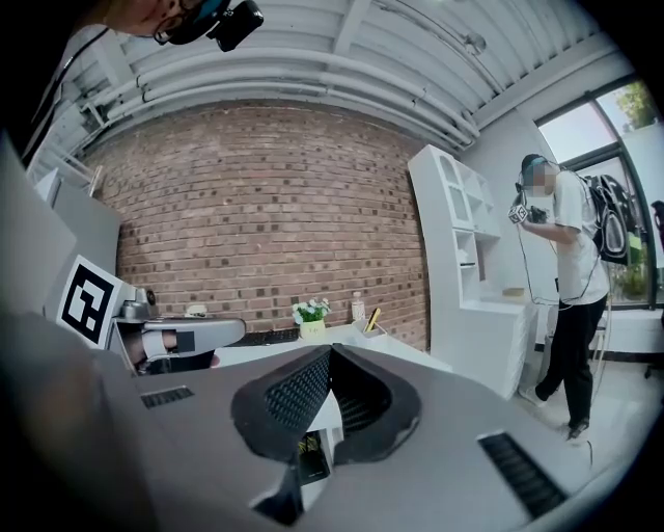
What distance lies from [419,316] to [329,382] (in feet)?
3.931

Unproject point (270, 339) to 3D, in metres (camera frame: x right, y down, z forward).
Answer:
(-0.283, 0.322, 0.649)

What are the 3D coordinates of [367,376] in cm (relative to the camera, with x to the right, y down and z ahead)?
(1.8, 5.5, 6.9)

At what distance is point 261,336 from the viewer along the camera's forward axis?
0.683 m

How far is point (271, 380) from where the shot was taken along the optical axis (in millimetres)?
60

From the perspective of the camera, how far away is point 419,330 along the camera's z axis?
105.5 cm

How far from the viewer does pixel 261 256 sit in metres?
0.791

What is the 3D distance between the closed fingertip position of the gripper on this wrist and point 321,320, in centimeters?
64.8

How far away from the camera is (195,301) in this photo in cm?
66.8

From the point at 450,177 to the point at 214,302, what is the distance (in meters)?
1.699

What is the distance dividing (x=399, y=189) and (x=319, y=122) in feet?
2.717

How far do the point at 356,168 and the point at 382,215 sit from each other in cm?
38.6

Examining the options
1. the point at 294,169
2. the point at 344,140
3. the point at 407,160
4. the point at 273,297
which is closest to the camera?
the point at 273,297

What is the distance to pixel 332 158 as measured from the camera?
0.954 meters

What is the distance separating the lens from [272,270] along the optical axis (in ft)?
2.630

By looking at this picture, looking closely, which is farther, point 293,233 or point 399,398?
point 293,233

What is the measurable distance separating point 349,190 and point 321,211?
25.6 cm

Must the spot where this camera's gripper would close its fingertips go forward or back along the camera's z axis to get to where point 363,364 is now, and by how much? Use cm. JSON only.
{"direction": "back", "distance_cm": 2.7}

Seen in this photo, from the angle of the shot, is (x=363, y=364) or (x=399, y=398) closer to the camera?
(x=399, y=398)

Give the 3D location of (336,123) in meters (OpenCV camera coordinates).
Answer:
(0.032, -1.167, 0.997)

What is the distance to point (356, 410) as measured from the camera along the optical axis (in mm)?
71

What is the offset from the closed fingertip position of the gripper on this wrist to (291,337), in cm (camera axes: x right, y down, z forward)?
(-18.3, 26.2, 56.5)

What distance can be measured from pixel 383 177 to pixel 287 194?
72.8cm

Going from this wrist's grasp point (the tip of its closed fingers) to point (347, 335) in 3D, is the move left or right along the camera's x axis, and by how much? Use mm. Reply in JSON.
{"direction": "right", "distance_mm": 75}

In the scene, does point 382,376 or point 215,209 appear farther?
point 215,209

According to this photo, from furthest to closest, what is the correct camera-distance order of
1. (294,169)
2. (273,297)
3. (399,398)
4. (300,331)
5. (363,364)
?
(294,169)
(273,297)
(300,331)
(363,364)
(399,398)

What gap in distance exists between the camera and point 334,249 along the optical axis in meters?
0.908
